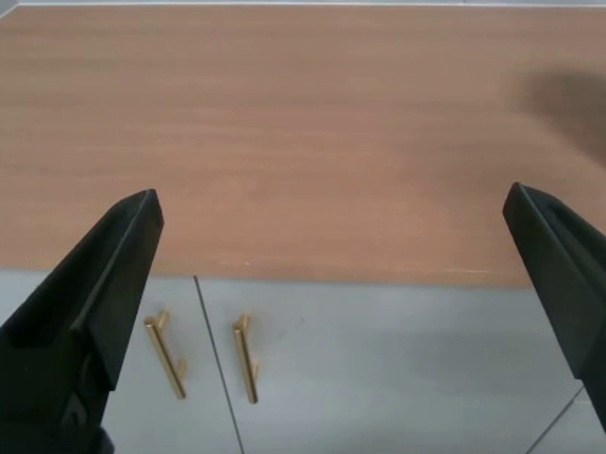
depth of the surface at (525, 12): 31.9 inches.
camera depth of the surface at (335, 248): 15.2 inches.
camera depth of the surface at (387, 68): 25.2 inches.
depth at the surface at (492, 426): 24.7 inches.
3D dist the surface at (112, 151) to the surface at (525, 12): 28.8 inches.
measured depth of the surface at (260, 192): 17.3 inches.
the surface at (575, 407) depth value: 22.5 inches.
